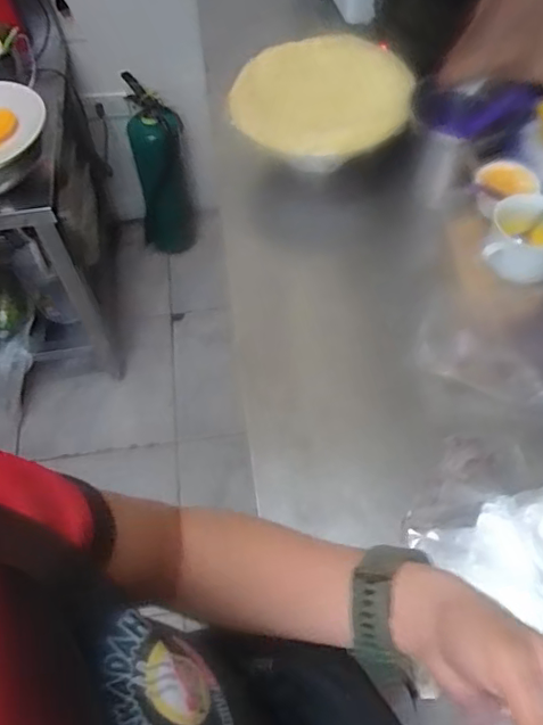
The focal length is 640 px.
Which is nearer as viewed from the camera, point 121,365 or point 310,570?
point 310,570

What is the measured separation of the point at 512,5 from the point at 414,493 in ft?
1.878

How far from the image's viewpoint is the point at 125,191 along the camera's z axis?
5.612 feet

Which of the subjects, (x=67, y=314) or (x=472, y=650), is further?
(x=67, y=314)

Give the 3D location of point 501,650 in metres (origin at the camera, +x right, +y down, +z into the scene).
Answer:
(0.110, 0.137, 0.308)

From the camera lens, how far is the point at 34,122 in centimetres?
110.4

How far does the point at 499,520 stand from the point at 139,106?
1.338 metres

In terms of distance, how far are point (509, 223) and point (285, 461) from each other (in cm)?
36.1

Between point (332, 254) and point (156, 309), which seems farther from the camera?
point (156, 309)

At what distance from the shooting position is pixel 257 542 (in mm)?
447

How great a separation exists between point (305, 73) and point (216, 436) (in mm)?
912

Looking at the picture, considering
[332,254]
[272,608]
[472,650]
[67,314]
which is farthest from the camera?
[67,314]

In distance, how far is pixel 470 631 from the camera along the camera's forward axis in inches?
12.85

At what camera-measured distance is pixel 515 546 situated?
2.007 feet

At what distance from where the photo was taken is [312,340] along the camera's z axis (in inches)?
29.49

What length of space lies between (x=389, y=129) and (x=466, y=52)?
138 mm

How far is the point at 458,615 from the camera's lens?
342 mm

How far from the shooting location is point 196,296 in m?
1.729

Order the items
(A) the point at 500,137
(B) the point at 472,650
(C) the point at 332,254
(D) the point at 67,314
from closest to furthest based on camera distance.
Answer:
(B) the point at 472,650 → (A) the point at 500,137 → (C) the point at 332,254 → (D) the point at 67,314

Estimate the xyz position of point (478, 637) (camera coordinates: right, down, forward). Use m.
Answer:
(0.103, 0.136, 0.320)

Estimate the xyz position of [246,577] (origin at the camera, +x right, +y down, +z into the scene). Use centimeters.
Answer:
(-1.7, 14.6, 44.1)

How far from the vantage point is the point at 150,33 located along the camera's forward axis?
1.349 m

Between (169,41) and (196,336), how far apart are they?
69.9 centimetres
